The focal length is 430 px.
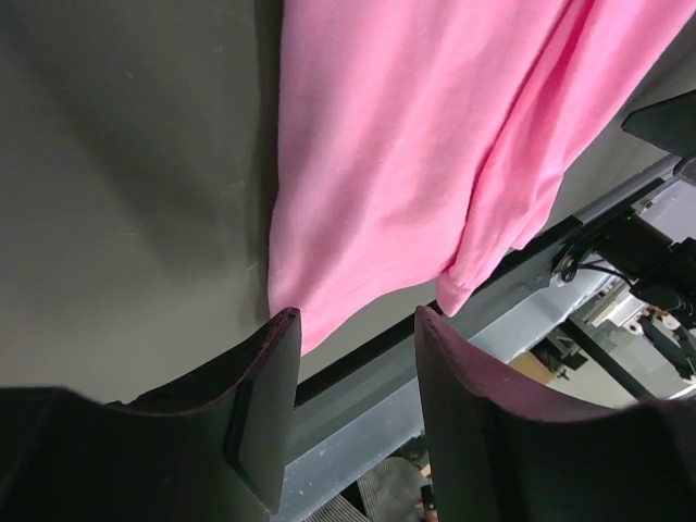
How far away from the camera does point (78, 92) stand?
87 millimetres

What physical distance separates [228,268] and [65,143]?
2.83 inches

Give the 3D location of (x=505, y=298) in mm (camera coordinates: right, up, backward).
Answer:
(165, -40, -463)

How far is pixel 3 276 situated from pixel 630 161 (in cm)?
46.3

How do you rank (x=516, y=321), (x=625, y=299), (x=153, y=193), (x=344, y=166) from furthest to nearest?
(x=625, y=299), (x=516, y=321), (x=344, y=166), (x=153, y=193)

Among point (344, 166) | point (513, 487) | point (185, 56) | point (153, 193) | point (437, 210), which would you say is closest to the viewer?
point (513, 487)

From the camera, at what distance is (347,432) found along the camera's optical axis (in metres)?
0.455

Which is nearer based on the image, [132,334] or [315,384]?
[132,334]

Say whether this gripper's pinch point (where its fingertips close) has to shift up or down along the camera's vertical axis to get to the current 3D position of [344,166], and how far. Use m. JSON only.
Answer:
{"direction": "up", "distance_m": 0.049}

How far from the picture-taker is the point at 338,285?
0.594ft

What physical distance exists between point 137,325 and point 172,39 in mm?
98

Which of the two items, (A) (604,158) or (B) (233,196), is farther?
(A) (604,158)

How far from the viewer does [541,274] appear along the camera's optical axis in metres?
0.483

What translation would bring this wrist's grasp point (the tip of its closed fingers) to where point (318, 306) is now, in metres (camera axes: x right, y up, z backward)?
(-0.016, 0.000, -0.031)

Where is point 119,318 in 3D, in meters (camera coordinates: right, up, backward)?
(-0.078, -0.019, -0.140)

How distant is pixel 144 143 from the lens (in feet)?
0.339

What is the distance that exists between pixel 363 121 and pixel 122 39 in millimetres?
65

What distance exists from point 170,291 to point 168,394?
0.079m

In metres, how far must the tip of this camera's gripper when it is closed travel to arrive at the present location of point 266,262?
0.044

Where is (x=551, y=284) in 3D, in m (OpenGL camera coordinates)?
(0.265, -0.030, -0.566)

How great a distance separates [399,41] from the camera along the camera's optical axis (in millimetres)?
113

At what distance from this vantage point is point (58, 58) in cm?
8.1

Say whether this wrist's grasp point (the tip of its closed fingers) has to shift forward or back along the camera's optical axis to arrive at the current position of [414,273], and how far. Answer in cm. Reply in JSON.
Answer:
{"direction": "forward", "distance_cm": 6.9}

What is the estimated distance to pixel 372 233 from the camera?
0.172 m

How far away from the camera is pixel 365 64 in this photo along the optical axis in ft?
0.362

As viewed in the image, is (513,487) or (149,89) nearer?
(513,487)

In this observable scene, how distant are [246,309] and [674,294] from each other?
0.455 m
